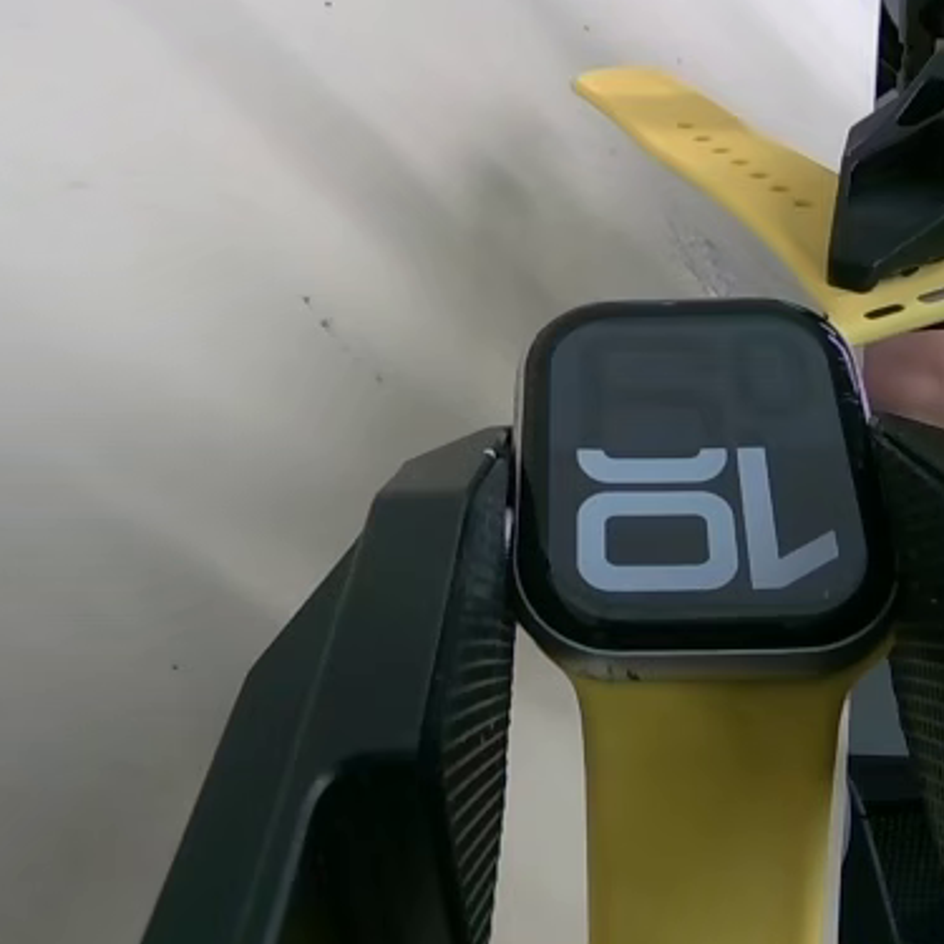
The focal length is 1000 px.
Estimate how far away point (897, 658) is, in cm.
9.0
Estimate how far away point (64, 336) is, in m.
0.122
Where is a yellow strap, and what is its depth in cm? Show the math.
Pixel: (708, 774)
Edge pixels: (591, 824), (830, 813)
Apparent size = sqrt((830 - 591)**2 + (824 - 813)**2) = 239 px
True size ~ 2.2 cm
Distance from the camera = focal length * true size / apparent size = 1000 * 2.2 / 239 = 9.2 cm
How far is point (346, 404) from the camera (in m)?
0.147
